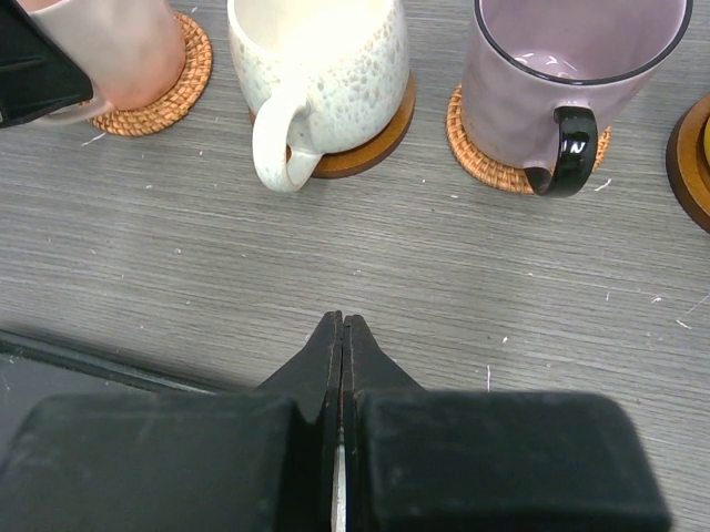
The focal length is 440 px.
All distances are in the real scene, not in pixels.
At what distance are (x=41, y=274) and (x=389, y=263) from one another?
233mm

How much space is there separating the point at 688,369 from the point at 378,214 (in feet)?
0.621

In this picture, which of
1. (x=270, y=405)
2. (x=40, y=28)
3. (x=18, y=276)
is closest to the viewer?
(x=270, y=405)

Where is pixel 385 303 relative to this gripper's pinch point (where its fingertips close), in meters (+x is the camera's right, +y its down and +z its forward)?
(0.024, 0.001, 0.108)

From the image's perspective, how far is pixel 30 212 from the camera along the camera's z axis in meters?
0.302

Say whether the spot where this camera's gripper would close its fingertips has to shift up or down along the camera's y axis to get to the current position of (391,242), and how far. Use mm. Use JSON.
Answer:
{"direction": "up", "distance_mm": 35}

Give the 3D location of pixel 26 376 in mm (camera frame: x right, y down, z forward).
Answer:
(-203, 66, 271)

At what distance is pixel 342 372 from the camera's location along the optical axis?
0.093 metres

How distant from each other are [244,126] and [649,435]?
0.994 feet

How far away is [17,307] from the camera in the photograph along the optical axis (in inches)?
11.24

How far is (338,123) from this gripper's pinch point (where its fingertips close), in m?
0.120

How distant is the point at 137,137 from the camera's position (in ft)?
1.007

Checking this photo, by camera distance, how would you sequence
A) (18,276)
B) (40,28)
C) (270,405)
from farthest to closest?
1. (18,276)
2. (40,28)
3. (270,405)

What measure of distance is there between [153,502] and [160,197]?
0.294 meters

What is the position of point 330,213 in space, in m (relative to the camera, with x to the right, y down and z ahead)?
(-0.012, -0.036, 0.276)

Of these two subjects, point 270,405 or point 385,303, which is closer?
point 270,405

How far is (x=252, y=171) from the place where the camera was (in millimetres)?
290

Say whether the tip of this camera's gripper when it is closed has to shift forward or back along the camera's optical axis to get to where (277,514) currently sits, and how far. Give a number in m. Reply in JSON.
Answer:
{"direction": "back", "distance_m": 0.110}

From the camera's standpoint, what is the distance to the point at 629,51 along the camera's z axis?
214 millimetres

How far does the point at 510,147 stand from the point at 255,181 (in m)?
0.158

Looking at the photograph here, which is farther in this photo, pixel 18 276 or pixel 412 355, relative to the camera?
pixel 18 276

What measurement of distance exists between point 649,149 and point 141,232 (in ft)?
1.066

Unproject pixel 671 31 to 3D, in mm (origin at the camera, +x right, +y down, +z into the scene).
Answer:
(134, -100, 180)

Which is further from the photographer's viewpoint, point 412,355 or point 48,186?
point 48,186

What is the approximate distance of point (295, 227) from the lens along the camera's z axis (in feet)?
0.906

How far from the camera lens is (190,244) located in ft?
0.925

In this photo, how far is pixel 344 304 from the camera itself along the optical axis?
26.1 cm
